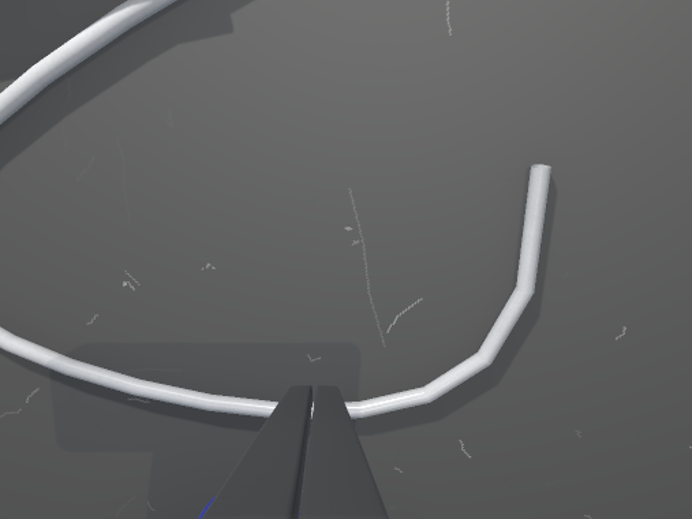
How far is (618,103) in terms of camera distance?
15.8 centimetres

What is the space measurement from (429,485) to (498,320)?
7.1 cm

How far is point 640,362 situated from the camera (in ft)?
0.61

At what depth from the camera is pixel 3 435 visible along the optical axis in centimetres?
21.3

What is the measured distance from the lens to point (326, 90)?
16.3 centimetres

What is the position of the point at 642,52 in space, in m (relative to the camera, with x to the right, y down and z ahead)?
(0.078, -0.054, 0.154)

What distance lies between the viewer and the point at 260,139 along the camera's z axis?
169 millimetres

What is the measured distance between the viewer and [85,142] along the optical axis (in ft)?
0.57

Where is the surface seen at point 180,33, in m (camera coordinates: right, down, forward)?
(-0.044, -0.060, 0.160)

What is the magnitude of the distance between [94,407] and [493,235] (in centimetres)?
14.7

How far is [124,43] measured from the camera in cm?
16.2

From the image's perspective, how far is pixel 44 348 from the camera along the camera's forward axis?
0.20m

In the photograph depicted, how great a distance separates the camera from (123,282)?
0.617 ft

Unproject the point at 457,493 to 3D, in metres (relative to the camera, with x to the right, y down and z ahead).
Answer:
(0.041, 0.085, 0.210)

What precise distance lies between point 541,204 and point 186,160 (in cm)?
10.2

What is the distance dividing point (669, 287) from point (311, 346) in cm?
11.3
